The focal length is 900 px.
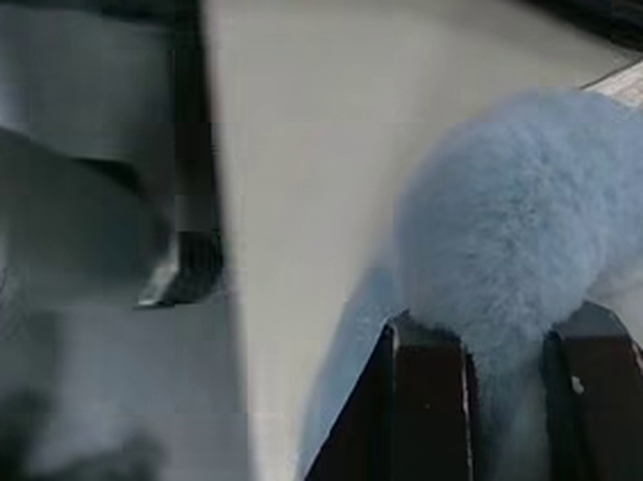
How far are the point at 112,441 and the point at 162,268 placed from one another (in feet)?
0.948

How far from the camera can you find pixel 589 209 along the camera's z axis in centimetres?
9.2

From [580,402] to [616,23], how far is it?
10.0 centimetres

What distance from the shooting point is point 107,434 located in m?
0.785

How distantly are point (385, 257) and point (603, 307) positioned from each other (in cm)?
2.3

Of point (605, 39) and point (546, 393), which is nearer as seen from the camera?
point (546, 393)

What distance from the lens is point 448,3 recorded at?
0.499 feet

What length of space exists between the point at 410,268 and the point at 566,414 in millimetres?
24

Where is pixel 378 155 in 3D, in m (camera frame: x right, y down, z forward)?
(0.010, -0.014, 0.150)

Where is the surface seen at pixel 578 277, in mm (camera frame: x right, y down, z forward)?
(26, 4, 89)

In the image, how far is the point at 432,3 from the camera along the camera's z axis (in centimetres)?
15.2

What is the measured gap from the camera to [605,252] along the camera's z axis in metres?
0.093

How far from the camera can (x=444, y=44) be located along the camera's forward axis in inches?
5.95

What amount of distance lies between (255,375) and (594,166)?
0.076 metres

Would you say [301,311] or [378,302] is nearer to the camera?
[378,302]

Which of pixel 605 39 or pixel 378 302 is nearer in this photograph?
pixel 378 302

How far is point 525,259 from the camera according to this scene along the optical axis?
87 mm

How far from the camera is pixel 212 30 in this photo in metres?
0.151

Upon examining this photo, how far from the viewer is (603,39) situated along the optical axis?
15.5 cm

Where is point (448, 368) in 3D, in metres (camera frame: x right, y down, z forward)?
(0.011, 0.011, 0.078)

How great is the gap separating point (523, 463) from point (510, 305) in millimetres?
15
